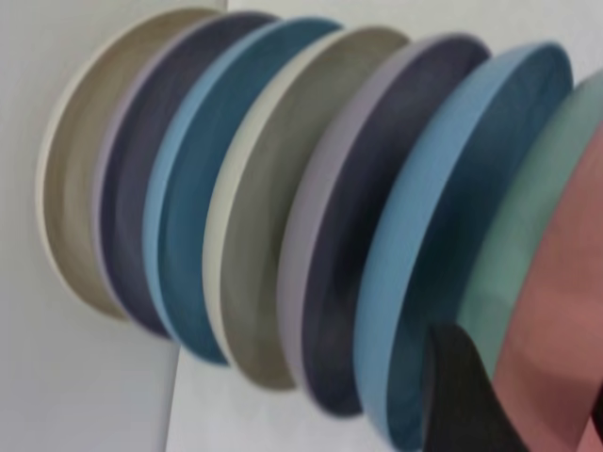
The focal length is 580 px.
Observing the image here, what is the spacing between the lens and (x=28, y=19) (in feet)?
1.168

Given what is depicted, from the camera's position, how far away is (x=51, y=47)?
0.367 meters

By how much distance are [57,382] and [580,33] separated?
0.409 meters

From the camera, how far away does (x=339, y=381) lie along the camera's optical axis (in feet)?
0.851

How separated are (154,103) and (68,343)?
8.42 inches

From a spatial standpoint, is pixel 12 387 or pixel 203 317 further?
pixel 12 387

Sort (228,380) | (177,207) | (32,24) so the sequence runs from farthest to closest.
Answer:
(228,380)
(32,24)
(177,207)

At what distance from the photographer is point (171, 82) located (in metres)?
0.286

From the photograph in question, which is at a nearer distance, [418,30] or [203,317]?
[203,317]

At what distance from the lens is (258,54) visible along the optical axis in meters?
0.274

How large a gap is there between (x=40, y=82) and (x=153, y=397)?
10.63 inches

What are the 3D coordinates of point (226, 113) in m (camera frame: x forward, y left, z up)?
(0.269, 0.038, 0.056)

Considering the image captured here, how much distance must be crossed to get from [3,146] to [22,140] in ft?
0.039

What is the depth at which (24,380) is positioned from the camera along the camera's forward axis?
0.389 meters

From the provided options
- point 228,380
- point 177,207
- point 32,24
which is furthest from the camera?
point 228,380

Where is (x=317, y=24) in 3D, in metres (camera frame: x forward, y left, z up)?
(0.294, -0.005, 0.106)

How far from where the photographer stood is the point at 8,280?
1.204ft

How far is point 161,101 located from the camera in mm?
285

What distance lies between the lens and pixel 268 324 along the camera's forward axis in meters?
0.286

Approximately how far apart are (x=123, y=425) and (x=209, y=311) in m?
0.263

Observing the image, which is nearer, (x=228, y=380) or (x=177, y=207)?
(x=177, y=207)

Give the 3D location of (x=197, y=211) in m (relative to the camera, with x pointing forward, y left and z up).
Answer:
(0.272, 0.052, 0.010)

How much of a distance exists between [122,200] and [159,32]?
0.302 ft
